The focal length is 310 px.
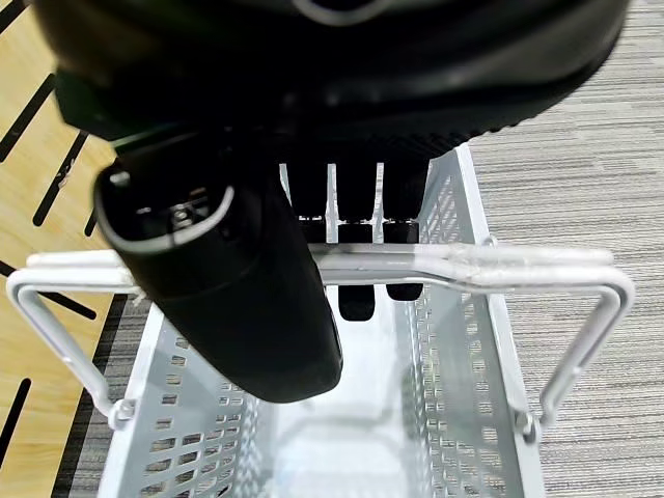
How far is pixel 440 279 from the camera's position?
0.295 ft

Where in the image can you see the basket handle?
(498, 269)

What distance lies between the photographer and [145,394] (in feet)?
0.70

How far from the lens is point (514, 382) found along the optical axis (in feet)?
0.60

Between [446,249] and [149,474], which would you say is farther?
[149,474]

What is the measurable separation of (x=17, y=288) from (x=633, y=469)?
2.436 ft

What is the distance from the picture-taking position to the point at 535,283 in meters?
0.09

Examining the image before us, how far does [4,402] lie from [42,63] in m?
0.51

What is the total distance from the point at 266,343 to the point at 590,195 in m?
0.94

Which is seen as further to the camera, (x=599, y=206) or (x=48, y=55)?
(x=599, y=206)

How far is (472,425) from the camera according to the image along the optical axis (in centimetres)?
22.0

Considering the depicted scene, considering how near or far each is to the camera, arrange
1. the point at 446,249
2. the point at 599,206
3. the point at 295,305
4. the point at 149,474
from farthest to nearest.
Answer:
the point at 599,206, the point at 149,474, the point at 446,249, the point at 295,305

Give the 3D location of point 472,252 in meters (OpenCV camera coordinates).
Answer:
(0.041, -0.002, 0.091)

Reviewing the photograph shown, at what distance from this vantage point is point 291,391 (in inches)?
3.50

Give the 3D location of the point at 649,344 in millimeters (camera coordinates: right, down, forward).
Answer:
(570, 154, 551)

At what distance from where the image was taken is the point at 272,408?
1.233ft

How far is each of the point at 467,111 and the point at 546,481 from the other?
629 millimetres

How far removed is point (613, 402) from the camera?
0.51 meters
